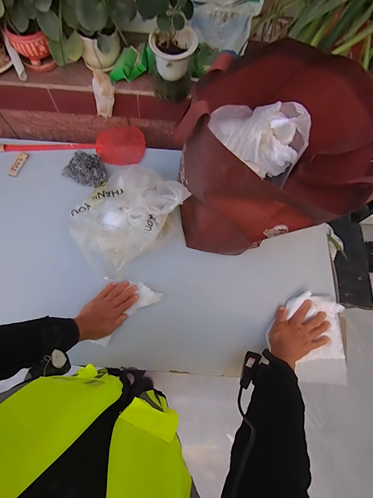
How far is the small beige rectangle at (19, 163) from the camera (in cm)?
66.9
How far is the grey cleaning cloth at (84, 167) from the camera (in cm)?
64.7
